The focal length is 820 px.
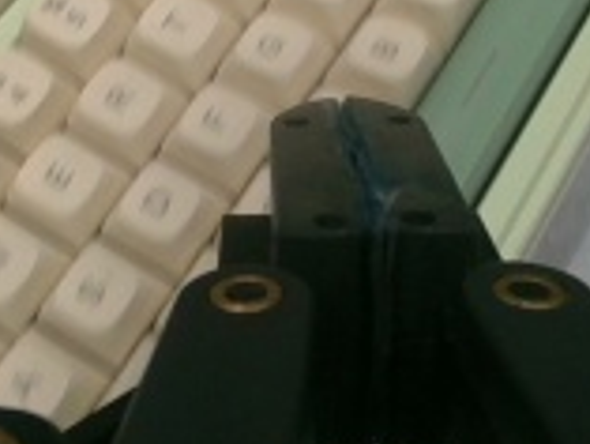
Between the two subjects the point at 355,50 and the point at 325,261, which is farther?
the point at 355,50

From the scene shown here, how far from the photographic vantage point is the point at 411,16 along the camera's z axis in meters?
0.16

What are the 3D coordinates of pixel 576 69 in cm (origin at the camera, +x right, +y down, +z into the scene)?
(5.5, -2.9, 15.7)

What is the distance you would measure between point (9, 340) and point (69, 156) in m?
0.03

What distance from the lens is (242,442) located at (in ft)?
0.20

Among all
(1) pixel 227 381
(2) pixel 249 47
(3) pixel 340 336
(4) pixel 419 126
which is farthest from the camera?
(2) pixel 249 47

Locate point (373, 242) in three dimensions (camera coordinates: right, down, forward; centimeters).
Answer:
(0.8, 0.2, 8.7)

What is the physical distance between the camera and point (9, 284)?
14.1 centimetres

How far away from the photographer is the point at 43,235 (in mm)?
146

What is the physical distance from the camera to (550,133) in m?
0.15

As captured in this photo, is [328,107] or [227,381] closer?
[227,381]

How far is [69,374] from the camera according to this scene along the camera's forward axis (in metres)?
0.13

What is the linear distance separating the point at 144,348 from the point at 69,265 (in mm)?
22

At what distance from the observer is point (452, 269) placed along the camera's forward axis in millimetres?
86

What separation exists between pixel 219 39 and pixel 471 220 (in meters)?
0.09

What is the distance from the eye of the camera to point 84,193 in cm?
14.6

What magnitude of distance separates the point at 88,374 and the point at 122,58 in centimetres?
6.1

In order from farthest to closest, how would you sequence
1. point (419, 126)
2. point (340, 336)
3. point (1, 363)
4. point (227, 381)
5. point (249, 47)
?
point (249, 47)
point (1, 363)
point (419, 126)
point (340, 336)
point (227, 381)

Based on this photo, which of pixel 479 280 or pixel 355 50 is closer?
pixel 479 280

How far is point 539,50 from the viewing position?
0.498ft

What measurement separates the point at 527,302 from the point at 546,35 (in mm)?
89

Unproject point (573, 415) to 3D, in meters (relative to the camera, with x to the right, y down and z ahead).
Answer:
(0.021, 0.015, 0.063)
